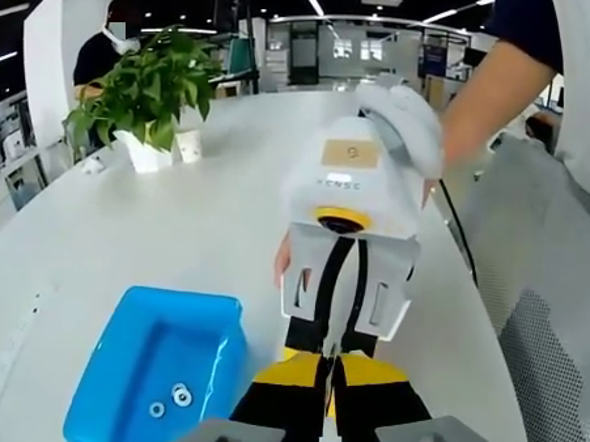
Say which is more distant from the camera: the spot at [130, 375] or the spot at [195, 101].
spot at [195, 101]
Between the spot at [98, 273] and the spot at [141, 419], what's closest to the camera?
spot at [141, 419]
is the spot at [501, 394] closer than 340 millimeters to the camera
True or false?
True.
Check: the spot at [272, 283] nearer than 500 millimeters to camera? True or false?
True.
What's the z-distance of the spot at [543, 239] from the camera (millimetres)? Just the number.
214
